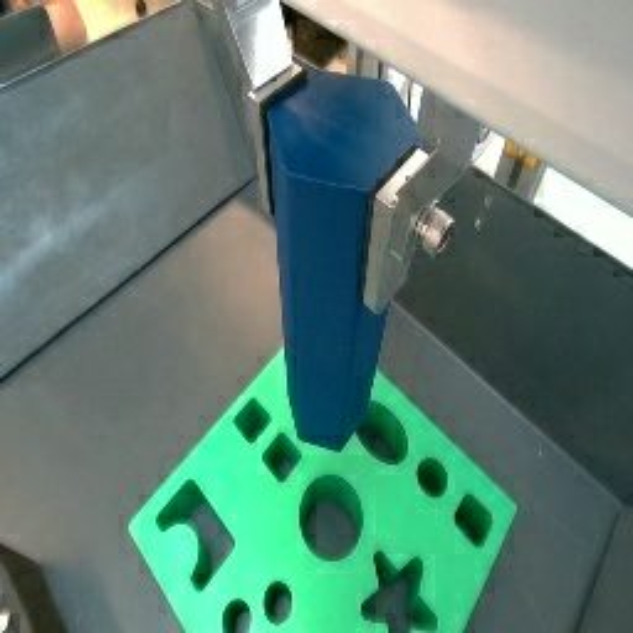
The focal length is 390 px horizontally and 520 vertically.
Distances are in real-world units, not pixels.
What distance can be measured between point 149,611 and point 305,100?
0.34 meters

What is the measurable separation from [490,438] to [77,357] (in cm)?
46.2

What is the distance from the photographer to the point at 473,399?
16.42 inches

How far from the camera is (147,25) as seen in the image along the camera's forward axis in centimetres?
48.6

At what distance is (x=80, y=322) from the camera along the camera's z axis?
0.47 meters

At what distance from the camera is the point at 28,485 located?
0.38 meters

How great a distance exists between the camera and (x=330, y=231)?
0.12 metres

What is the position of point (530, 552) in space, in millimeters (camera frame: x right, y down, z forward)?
(201, 161, 348)

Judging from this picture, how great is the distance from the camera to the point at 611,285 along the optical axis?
298 mm

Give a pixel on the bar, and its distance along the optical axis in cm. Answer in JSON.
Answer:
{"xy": [327, 297], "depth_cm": 14.2}

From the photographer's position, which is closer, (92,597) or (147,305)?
(92,597)

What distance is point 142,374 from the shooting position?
433mm

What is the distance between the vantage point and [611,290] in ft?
0.98

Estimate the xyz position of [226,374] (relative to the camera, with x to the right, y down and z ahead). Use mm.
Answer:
(-93, 49, 433)

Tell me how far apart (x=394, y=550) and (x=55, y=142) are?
19.10 inches

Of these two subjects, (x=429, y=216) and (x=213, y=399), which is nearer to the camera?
(x=429, y=216)

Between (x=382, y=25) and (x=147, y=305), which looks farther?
(x=147, y=305)

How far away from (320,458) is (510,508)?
0.530 feet
